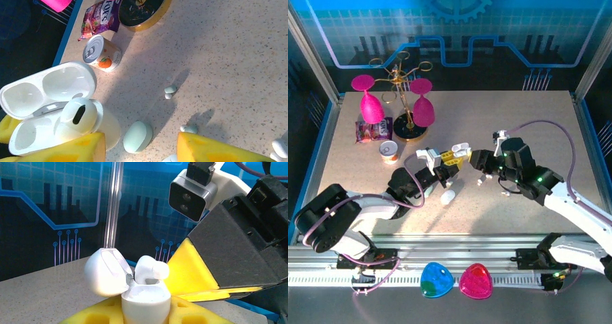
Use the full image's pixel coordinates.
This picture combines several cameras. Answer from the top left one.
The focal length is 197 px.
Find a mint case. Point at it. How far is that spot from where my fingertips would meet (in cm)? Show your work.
Where the fingertips would meet: pixel (140, 142), depth ~ 9.3 cm
Mint case: pixel (138, 136), depth ~ 34.0 cm
Forward = object depth - fingertip depth = 34.0 - 9.3 = 24.7 cm
Right of the fingertips ~ 0.0 cm
Down from the fingertips ~ 8.2 cm
Straight-line distance = sqrt(forward**2 + right**2 + down**2) = sqrt(24.7**2 + 0.0**2 + 8.2**2) = 26.0 cm
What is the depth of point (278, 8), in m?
0.292
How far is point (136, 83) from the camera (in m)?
0.422
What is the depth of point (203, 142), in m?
0.077
